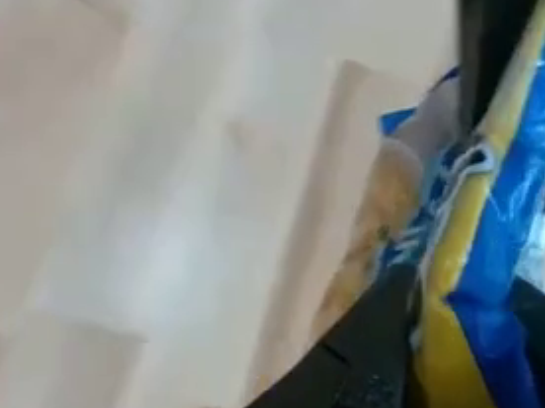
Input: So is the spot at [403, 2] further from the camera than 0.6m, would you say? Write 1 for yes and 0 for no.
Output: 0
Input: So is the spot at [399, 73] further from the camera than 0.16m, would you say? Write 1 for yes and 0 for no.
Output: 1
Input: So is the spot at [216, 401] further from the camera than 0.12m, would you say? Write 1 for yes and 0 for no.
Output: 1
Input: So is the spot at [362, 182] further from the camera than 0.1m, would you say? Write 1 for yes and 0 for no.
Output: 1
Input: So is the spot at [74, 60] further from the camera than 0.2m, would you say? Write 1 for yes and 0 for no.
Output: 1
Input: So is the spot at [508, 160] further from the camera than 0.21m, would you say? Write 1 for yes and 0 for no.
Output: 0
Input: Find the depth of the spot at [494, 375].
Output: 0.077m
